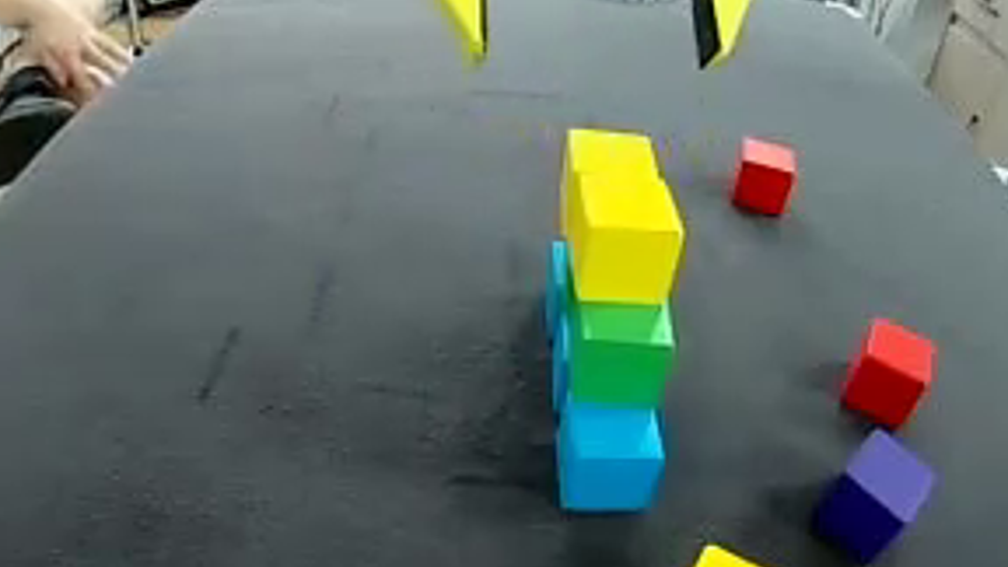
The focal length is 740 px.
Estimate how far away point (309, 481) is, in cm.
25.4
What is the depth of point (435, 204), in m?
0.377
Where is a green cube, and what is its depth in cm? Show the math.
Location: (617, 341)
Endpoints: (572, 351), (673, 351)
Size in pixels = 673 - 572 = 101 px
Physical size ≈ 3.2 cm
Depth = focal length * physical size / size in pixels = 740 * 3.2 / 101 = 23.4 cm
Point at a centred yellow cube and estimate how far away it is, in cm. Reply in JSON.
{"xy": [628, 236], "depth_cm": 21.9}
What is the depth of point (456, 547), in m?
0.238
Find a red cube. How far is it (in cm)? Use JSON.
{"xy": [890, 376], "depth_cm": 26.4}
